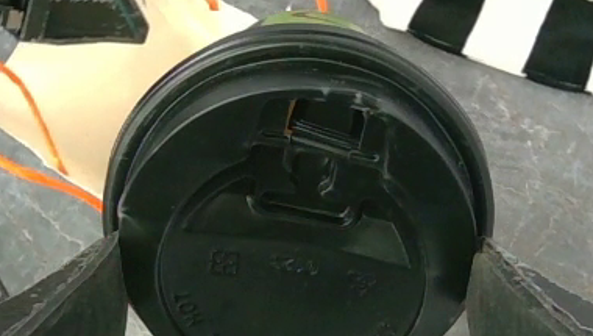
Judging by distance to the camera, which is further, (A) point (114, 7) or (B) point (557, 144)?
(B) point (557, 144)

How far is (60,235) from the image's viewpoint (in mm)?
636

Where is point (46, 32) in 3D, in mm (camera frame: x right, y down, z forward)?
(-125, -68, 340)

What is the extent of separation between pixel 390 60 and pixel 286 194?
0.034m

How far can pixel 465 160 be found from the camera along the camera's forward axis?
0.142m

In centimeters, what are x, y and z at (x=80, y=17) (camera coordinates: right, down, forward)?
(-11.1, -7.7, 34.9)

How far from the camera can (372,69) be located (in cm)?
13.6

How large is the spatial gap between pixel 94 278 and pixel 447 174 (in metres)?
0.070

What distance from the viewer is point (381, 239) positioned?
0.465ft

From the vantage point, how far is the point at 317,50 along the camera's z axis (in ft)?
0.441

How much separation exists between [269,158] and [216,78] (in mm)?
19

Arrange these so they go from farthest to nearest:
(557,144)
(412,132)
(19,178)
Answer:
(19,178) → (557,144) → (412,132)

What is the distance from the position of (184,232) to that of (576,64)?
0.518 meters

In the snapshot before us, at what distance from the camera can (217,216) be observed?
0.457 ft

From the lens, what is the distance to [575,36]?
0.586 meters

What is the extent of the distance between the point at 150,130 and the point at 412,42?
0.523 m

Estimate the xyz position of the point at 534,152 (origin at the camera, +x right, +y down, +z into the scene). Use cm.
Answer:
(20.2, -1.3, 56.7)

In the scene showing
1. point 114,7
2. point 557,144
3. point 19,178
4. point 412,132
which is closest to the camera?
point 412,132

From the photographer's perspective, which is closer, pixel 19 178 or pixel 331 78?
pixel 331 78

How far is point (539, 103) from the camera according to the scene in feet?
1.913

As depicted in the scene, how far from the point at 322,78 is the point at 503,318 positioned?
0.055m

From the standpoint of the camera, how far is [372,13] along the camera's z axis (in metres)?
0.653
